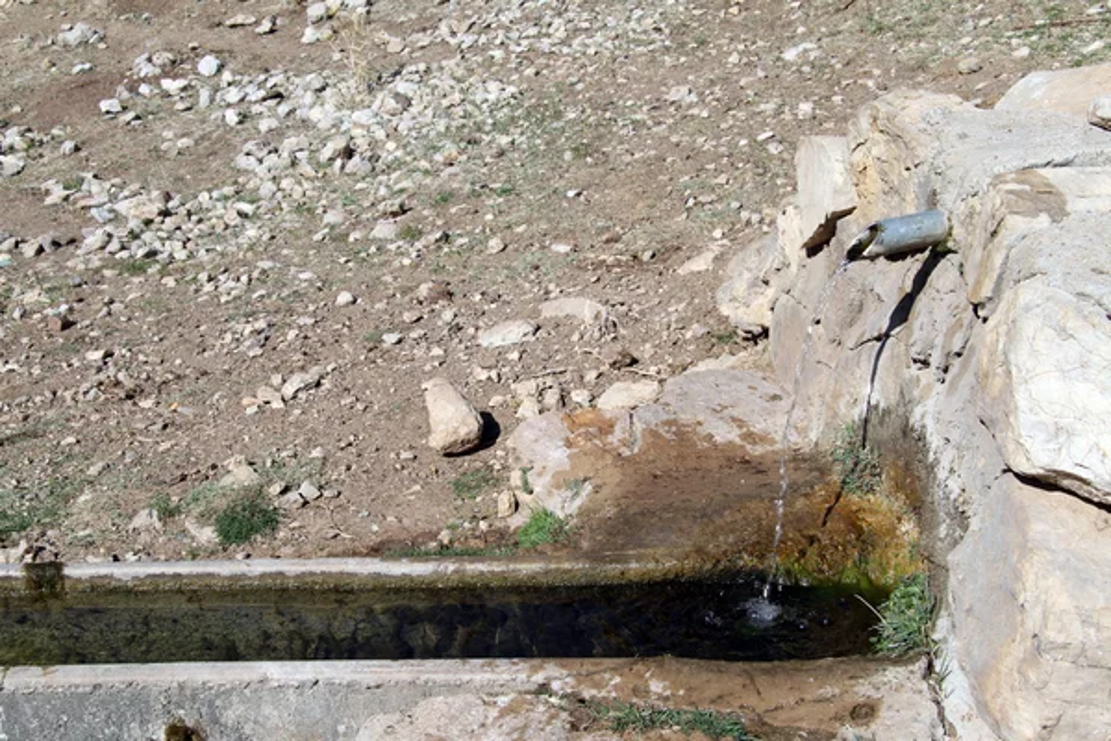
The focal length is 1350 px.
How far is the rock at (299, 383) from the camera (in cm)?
729.9
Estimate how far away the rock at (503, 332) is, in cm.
752.7
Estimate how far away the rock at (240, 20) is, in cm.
1238.3
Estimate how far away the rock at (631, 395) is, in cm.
678.1
